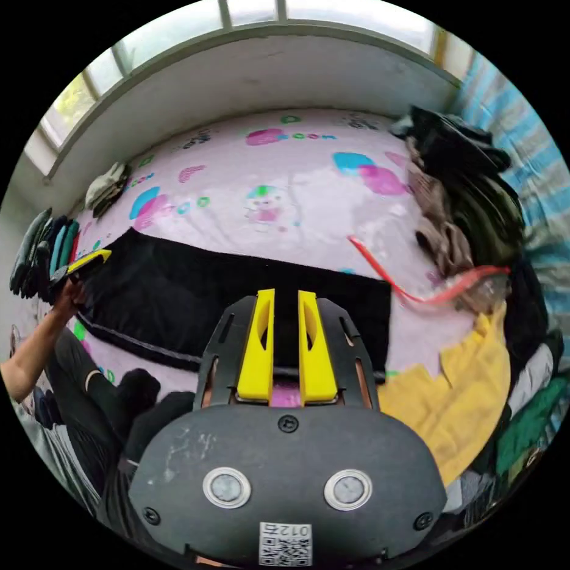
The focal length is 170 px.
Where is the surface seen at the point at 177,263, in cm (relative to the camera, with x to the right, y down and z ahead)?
(-24.7, -5.0, 34.5)

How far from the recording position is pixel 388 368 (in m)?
0.26

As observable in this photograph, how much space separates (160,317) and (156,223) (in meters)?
0.28

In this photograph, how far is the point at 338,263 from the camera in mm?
319

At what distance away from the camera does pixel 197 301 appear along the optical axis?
1.035 feet

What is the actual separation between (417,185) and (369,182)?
0.469ft

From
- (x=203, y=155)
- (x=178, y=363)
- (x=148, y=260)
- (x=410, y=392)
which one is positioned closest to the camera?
(x=410, y=392)

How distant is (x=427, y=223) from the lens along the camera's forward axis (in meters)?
0.30

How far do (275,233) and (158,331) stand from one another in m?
0.33

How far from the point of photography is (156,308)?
0.31 m

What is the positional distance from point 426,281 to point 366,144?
504 mm

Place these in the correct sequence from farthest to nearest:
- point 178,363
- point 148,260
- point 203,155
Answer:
1. point 203,155
2. point 148,260
3. point 178,363

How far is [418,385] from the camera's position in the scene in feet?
0.76

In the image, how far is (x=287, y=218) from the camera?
357 mm

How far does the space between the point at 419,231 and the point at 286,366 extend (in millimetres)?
398

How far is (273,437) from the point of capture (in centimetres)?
3.8

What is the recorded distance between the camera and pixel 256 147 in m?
0.45

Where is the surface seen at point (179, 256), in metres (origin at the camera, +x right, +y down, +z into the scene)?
(-0.245, -0.066, 0.350)

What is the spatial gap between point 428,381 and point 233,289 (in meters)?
0.43

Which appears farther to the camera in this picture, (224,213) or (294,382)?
(224,213)

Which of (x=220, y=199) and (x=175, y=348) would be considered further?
(x=220, y=199)

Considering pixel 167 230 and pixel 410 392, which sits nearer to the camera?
pixel 410 392

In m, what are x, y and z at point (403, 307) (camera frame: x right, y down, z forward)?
(0.232, 0.043, 0.284)
